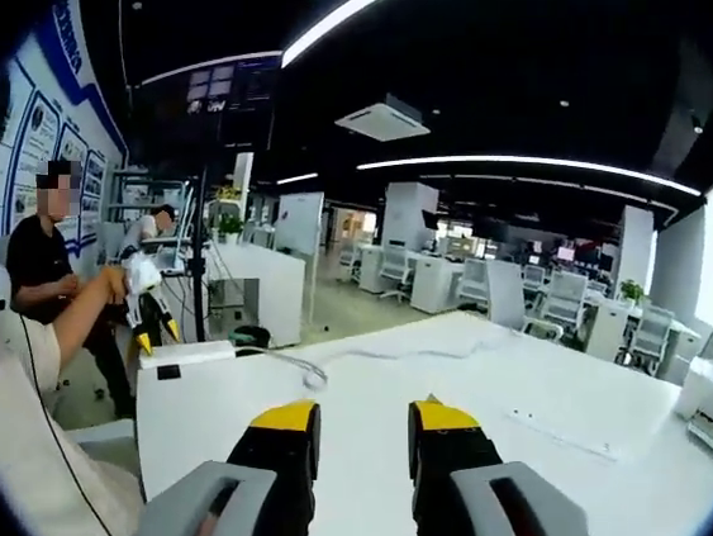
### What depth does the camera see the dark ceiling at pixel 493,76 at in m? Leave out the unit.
1.82

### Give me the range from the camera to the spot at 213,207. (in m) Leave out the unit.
3.15

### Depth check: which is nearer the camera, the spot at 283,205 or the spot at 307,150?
spot at 283,205

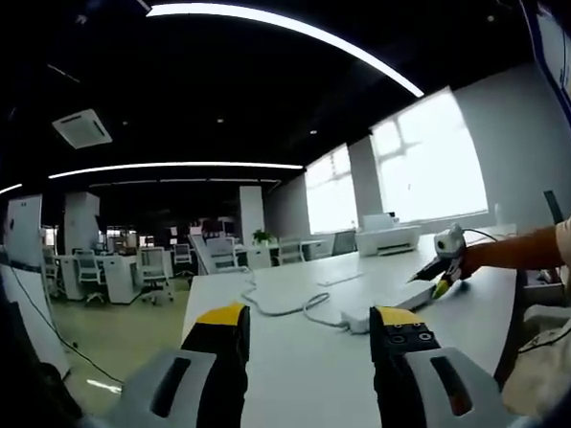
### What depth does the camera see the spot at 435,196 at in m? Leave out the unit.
2.18

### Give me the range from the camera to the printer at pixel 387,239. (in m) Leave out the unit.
1.15

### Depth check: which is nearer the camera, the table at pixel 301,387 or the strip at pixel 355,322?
table

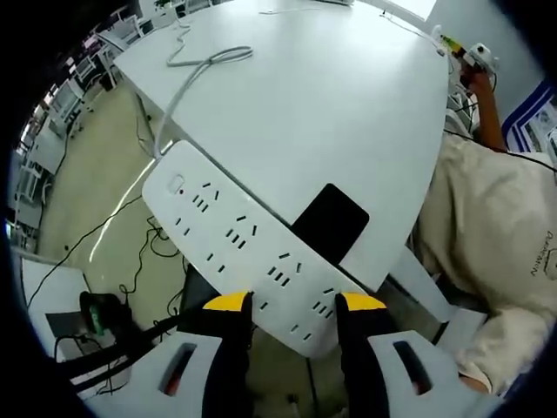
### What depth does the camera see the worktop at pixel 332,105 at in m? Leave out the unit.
0.19

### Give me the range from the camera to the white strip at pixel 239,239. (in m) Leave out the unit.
0.13

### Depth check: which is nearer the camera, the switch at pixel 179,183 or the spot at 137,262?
switch at pixel 179,183

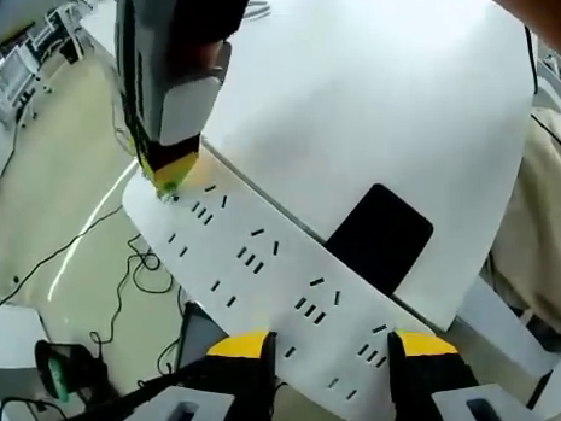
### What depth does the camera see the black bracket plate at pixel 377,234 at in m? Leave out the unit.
0.14

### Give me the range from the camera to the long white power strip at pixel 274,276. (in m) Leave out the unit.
0.13

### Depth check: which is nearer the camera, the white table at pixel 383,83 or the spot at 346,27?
white table at pixel 383,83

